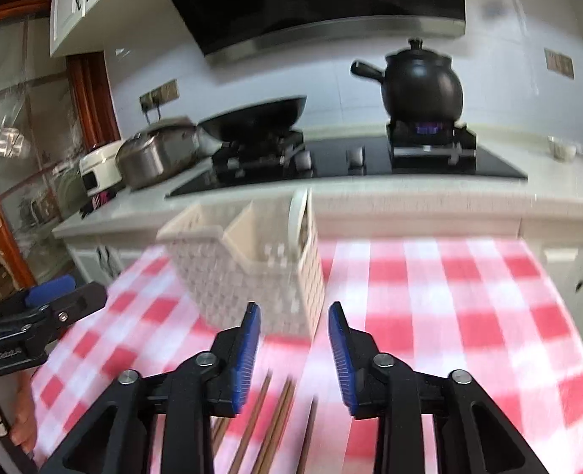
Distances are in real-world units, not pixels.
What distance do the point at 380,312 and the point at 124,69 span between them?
1.530 meters

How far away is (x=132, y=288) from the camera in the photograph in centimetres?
44.2

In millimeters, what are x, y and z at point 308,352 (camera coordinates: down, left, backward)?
(124, -18, -262)

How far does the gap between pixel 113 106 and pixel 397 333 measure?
5.315ft

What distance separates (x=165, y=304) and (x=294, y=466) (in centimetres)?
32.1

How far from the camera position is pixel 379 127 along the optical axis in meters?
0.824

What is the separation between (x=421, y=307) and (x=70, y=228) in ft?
3.545

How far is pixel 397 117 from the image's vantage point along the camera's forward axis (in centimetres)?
53.9

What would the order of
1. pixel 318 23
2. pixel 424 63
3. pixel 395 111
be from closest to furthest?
pixel 424 63, pixel 395 111, pixel 318 23

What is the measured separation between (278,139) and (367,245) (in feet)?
1.217

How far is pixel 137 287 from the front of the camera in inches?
17.45

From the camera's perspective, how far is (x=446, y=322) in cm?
24.9

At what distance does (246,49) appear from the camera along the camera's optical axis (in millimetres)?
734

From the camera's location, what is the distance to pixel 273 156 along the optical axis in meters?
0.634

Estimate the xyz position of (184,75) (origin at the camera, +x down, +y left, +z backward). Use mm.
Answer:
(-711, 465, -913)

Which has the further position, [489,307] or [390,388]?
[489,307]

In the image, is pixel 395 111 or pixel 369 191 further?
pixel 395 111

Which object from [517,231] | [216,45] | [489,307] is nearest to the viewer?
[489,307]

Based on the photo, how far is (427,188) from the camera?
0.354m

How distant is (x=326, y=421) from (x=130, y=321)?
1.122ft

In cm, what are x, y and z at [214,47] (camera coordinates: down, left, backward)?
(-67.4, 27.1, -71.8)

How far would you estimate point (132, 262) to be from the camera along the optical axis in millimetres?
700

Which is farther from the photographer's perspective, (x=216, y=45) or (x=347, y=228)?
(x=216, y=45)
